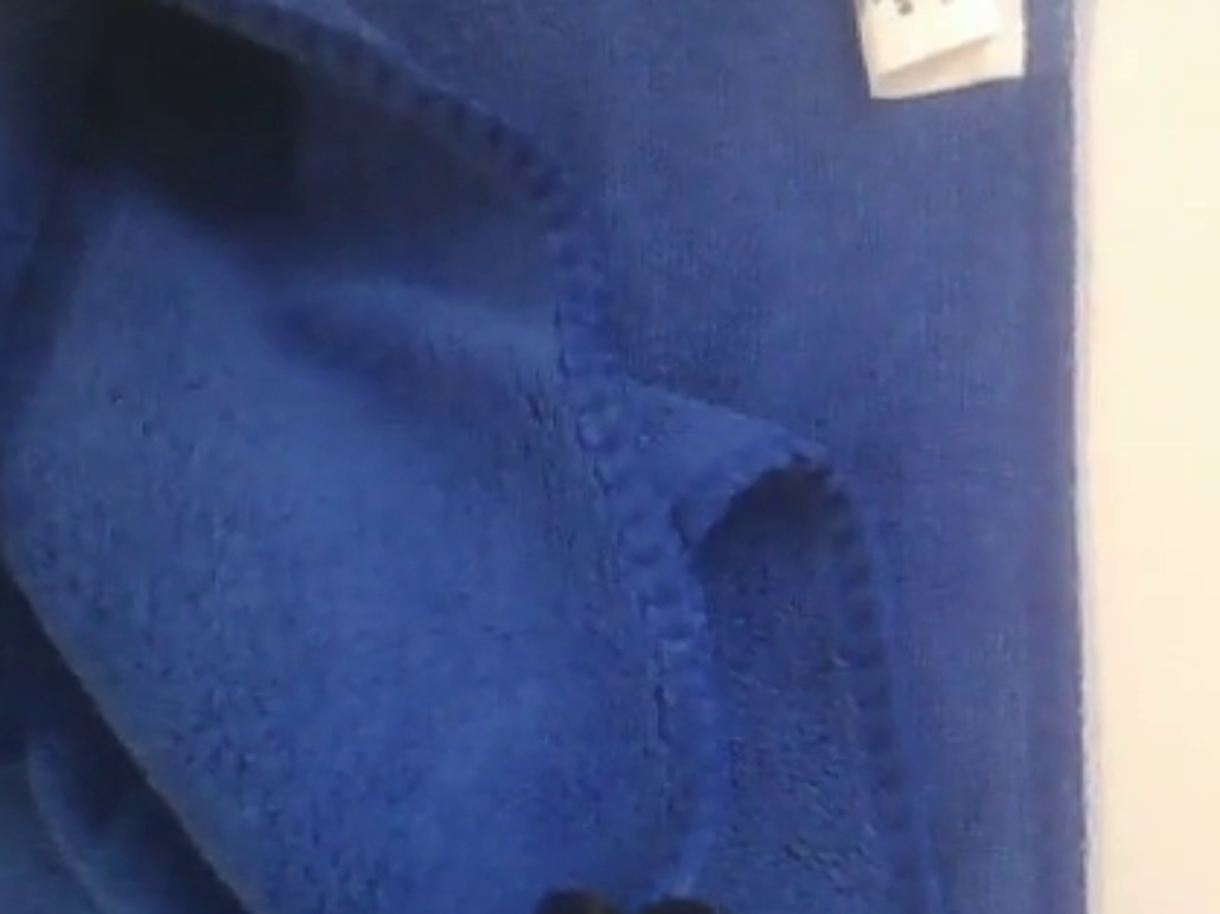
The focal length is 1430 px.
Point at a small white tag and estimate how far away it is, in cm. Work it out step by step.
Position in the image: (944, 36)
Edges: (860, 45), (1023, 45)
Span in the image = 1023 - 860 = 163 px
True span: about 1.8 cm
Depth = focal length * true span / span in the image = 1430 * 1.8 / 163 = 15.8 cm
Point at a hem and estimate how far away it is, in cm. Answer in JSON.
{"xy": [639, 574], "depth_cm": 16.5}
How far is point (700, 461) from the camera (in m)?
0.17
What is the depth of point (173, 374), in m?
0.18
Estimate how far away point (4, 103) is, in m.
0.18
